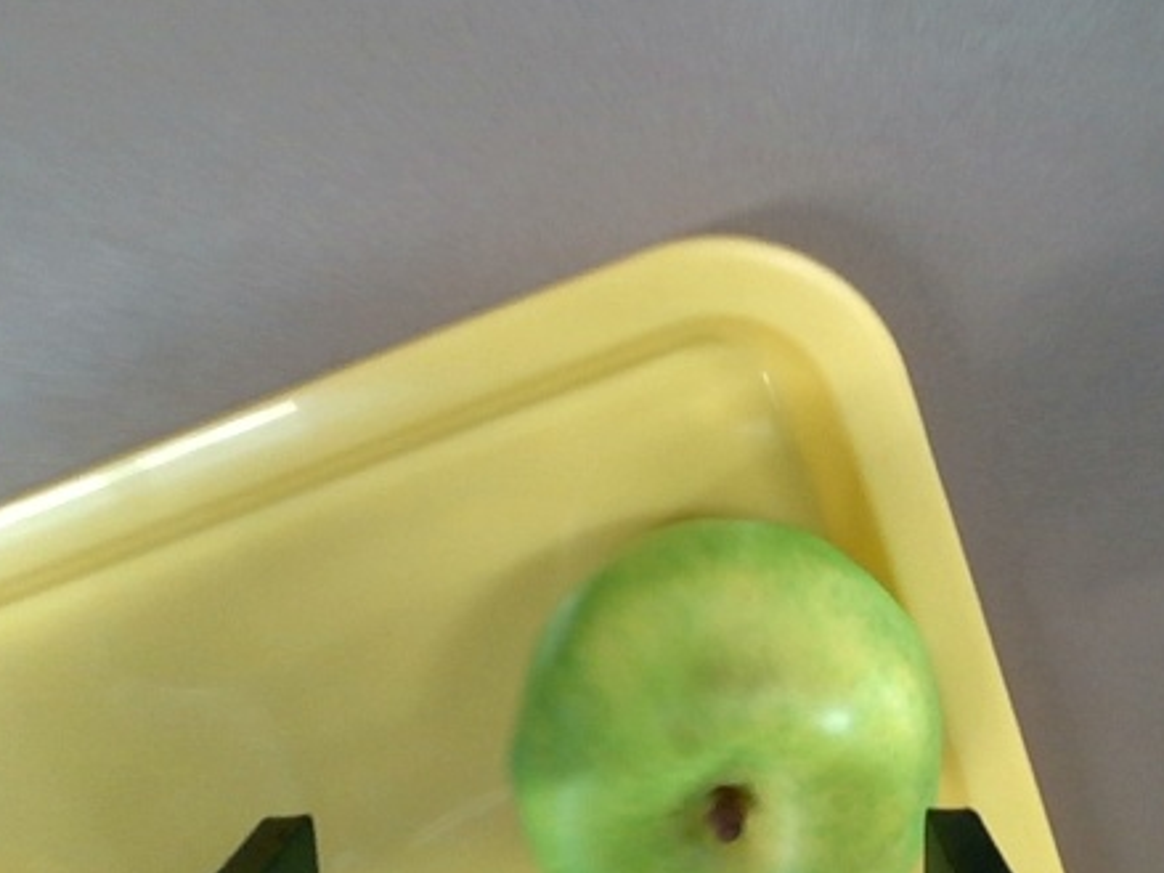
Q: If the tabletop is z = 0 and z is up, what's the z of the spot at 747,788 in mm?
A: ~67 millimeters
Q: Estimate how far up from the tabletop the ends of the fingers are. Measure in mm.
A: ~74 millimeters
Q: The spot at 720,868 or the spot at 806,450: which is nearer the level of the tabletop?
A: the spot at 806,450
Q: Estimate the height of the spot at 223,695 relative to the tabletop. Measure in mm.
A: ~15 millimeters
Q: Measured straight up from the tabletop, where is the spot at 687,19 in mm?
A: ~0 millimeters
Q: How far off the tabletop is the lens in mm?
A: ~213 millimeters
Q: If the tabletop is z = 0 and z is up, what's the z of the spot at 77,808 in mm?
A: ~19 millimeters
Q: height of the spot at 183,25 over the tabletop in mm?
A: ~0 millimeters
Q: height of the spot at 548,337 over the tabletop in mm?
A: ~34 millimeters
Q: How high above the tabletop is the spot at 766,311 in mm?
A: ~34 millimeters
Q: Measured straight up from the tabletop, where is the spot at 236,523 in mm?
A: ~16 millimeters
